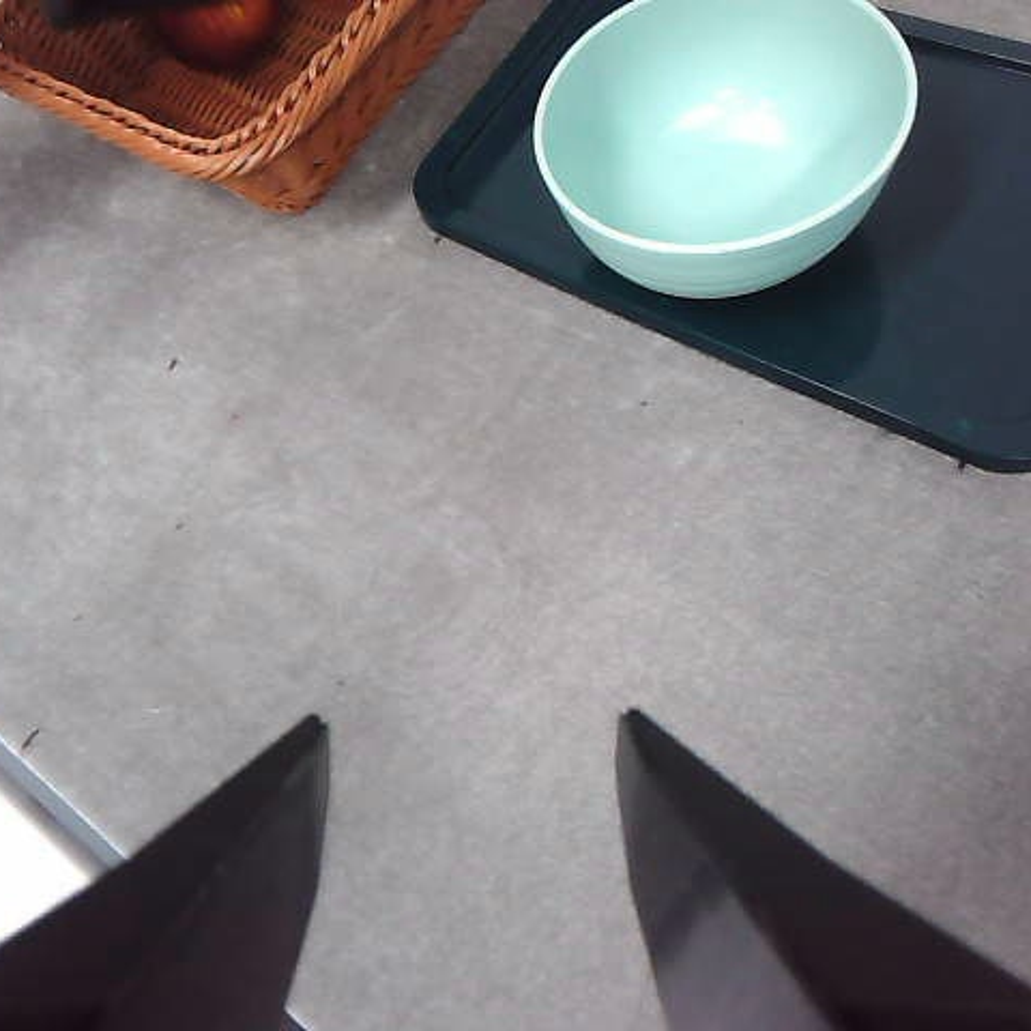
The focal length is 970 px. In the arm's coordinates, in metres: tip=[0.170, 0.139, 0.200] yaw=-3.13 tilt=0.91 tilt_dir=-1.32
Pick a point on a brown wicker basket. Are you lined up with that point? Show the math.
Brown wicker basket: pixel (271, 129)
Spot straight below the gripper: (653, 912)
Error right in the picture: about -0.108 m
Error up in the picture: about 0.263 m
Picture right, in the arm's axes = (cos(yaw), sin(yaw)) = (cos(-3.13), sin(-3.13)) = (-1.000, -0.012)
Picture up, in the arm's axes = (-sin(yaw), cos(yaw)) = (0.012, -1.000)
Move = error right * picture right + error up * picture up = -0.108 * (-1.000, -0.012) + 0.263 * (0.012, -1.000) = (0.111, -0.262) m
New position = tip + move = (0.170, 0.139) + (0.111, -0.262) = (0.281, -0.123) m
Distance to move = sqrt(0.111^2 + (-0.262)^2) = 0.285 m
Lined up (within 0.02 m)? 0.285 >= 0.02, so no
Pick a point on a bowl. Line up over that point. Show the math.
Bowl: pixel (716, 138)
Spot straight below the gripper: (653, 912)
Error right in the picture: about 0.050 m
Error up in the picture: about 0.271 m
Picture right, in the arm's axes = (cos(yaw), sin(yaw)) = (cos(-3.13), sin(-3.13)) = (-1.000, -0.012)
Picture up, in the arm's axes = (-sin(yaw), cos(yaw)) = (0.012, -1.000)
Move = error right * picture right + error up * picture up = 0.050 * (-1.000, -0.012) + 0.271 * (0.012, -1.000) = (-0.047, -0.272) m
New position = tip + move = (0.170, 0.139) + (-0.047, -0.272) = (0.123, -0.133) m
Distance to move = sqrt((-0.047)^2 + (-0.272)^2) = 0.276 m
Already lined up (within 0.02 m)? 0.276 >= 0.02, so no
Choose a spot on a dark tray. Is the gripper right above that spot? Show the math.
Dark tray: pixel (969, 323)
Spot straight below the gripper: (653, 912)
Error right in the picture: about 0.120 m
Error up in the picture: about 0.178 m
Picture right, in the arm's axes = (cos(yaw), sin(yaw)) = (cos(-3.13), sin(-3.13)) = (-1.000, -0.012)
Picture up, in the arm's axes = (-sin(yaw), cos(yaw)) = (0.012, -1.000)
Move = error right * picture right + error up * picture up = 0.120 * (-1.000, -0.012) + 0.178 * (0.012, -1.000) = (-0.118, -0.179) m
New position = tip + move = (0.170, 0.139) + (-0.118, -0.179) = (0.052, -0.040) m
Distance to move = sqrt((-0.118)^2 + (-0.179)^2) = 0.214 m
Lined up (within 0.02 m)? 0.214 >= 0.02, so no
